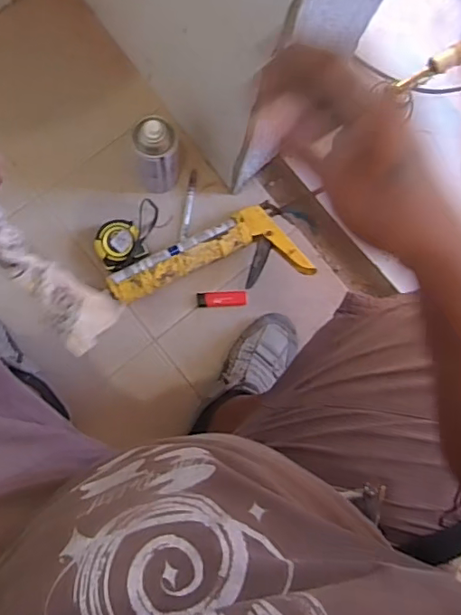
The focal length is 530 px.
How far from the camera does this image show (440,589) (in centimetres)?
27.9

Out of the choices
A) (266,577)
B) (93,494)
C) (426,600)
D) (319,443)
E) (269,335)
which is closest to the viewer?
(426,600)

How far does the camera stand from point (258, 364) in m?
0.80

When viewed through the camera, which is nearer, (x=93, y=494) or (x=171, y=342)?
(x=93, y=494)

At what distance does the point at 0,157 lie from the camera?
845mm

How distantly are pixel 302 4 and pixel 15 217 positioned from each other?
596 mm

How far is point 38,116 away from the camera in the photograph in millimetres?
862

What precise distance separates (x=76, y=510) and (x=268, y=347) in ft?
1.64

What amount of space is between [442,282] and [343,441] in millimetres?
229

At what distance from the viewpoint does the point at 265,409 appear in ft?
1.86

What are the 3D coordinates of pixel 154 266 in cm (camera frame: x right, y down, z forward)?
(-11.5, -6.2, 80.4)

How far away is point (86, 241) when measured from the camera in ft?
2.79

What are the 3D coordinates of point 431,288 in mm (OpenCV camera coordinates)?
(116, -11, 312)

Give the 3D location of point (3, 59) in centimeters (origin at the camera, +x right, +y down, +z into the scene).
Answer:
(-37.0, -40.4, 85.7)

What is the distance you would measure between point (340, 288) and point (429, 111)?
12.59 inches

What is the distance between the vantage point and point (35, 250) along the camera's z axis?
840 millimetres

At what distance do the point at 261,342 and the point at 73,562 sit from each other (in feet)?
1.75

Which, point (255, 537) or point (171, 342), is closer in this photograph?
point (255, 537)

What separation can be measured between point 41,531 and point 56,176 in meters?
0.64

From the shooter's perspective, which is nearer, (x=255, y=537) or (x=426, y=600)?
(x=426, y=600)

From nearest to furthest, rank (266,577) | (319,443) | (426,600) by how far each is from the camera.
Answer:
1. (426,600)
2. (266,577)
3. (319,443)

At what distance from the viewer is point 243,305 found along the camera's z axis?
2.775ft

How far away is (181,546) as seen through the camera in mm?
313
